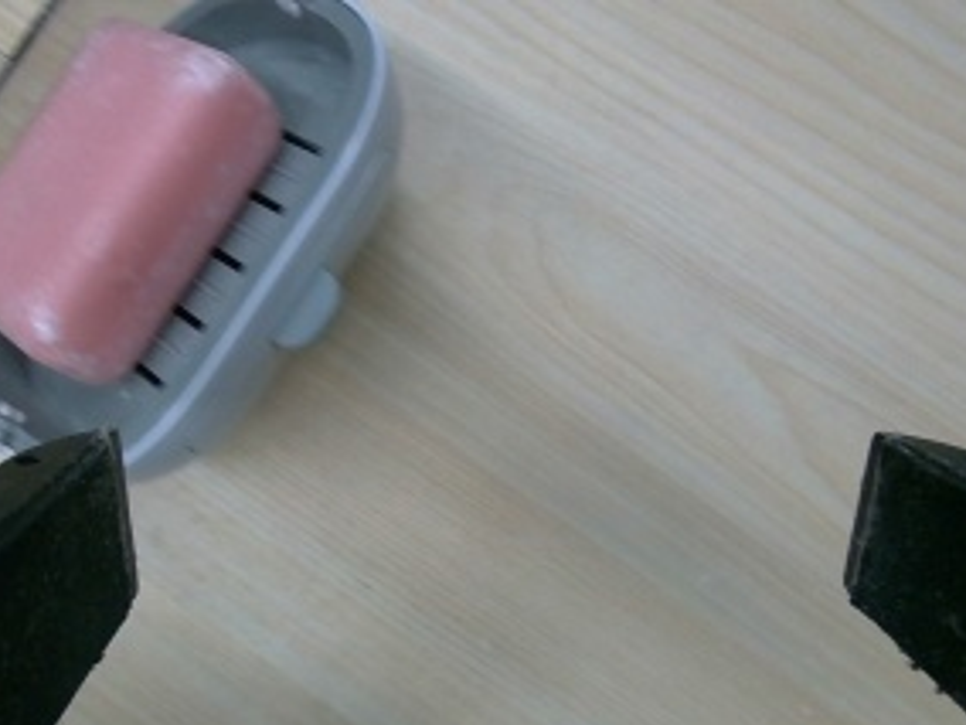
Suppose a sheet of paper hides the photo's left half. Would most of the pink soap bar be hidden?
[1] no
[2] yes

2

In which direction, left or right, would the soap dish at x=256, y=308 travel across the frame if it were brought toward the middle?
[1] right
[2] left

1

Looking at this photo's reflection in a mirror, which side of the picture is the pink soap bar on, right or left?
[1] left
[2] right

2

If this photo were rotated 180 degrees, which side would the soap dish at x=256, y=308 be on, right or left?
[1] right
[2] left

1

